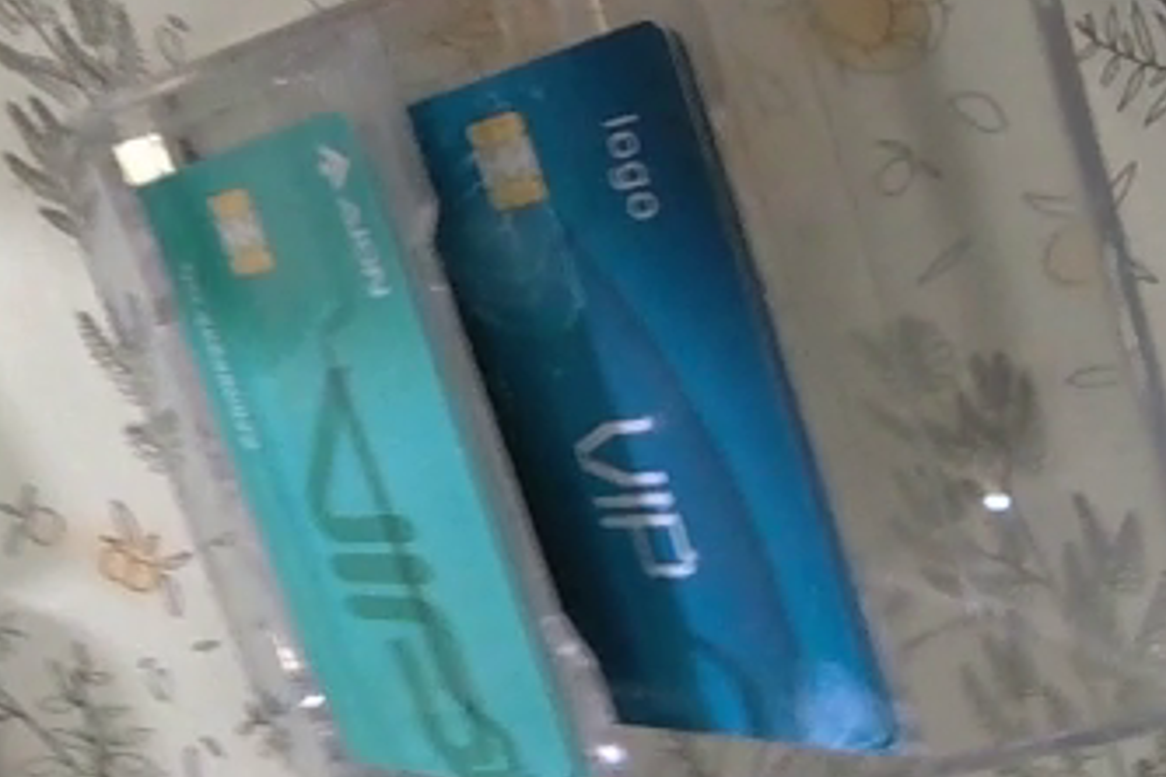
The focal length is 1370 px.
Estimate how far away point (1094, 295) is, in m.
0.202
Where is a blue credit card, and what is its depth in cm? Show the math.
Position in the image: (593, 239)
Endpoints: (534, 61), (747, 732)
Apparent size = √((747 − 534)² + (732 − 61)²) = 704 px
True size ≈ 8.3 cm
Depth = focal length × true size ÷ apparent size = 1370 × 8.3 ÷ 704 = 16.2 cm
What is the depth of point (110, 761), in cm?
21.5
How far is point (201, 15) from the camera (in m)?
0.197
